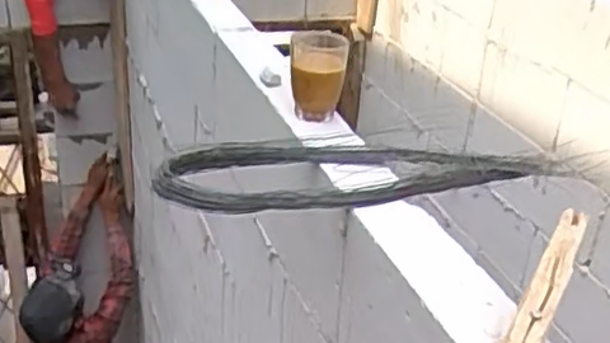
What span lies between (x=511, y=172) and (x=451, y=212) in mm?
1319

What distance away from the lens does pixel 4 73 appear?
8.449 feet

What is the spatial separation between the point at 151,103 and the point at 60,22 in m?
0.516

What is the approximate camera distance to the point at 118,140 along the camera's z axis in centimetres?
263.2

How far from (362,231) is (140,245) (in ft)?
6.707

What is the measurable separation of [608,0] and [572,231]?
123.3 centimetres

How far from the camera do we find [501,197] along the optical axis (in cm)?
205.6

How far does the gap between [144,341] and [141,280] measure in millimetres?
269

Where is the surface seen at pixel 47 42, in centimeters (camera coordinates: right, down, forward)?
(-81.7, -40.9, 247.7)

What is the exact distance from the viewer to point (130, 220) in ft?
8.751

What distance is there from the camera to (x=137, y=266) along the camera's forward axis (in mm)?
2720

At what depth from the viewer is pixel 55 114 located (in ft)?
9.026

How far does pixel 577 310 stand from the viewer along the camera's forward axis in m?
1.826

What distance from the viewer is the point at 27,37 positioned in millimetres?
2505

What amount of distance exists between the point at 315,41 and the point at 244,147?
0.186 meters

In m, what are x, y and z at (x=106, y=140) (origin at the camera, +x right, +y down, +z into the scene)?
(-0.681, -0.106, 2.659)

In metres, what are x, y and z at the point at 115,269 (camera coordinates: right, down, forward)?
(-0.677, 0.352, 2.757)

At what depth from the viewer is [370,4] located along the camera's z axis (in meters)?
2.804
